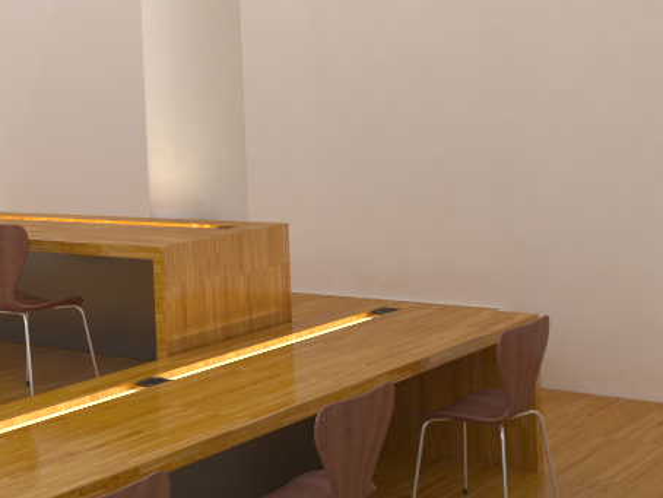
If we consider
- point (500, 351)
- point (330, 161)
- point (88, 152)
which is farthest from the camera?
point (88, 152)

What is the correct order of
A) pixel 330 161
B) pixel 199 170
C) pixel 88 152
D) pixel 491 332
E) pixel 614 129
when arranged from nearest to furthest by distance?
pixel 491 332
pixel 199 170
pixel 614 129
pixel 330 161
pixel 88 152

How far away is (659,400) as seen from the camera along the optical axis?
6242 mm

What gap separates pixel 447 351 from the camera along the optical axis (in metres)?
4.53

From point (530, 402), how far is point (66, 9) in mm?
4584

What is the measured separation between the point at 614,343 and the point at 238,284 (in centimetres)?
226

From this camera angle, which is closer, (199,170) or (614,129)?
(199,170)

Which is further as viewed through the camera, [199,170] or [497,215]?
[497,215]

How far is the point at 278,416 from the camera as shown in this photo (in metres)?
3.70

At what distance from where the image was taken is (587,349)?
21.0 ft

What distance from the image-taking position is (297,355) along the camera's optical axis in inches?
175

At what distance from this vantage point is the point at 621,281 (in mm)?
6264

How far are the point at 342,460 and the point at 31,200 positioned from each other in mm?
5329

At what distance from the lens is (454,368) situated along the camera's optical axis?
5.31m

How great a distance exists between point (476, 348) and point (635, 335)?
179 centimetres

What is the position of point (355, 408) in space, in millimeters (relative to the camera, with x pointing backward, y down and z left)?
(-3477, 414, -59)

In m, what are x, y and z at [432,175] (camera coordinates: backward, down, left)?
(-6.72, -0.38, -0.51)

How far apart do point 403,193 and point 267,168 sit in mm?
870

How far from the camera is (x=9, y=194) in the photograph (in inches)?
333

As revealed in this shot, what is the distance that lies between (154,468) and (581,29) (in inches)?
146

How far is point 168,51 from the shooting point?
5.33 m

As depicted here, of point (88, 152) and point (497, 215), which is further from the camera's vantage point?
point (88, 152)

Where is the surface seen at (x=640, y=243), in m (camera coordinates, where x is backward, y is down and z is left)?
(-6.19, -0.04, -1.41)
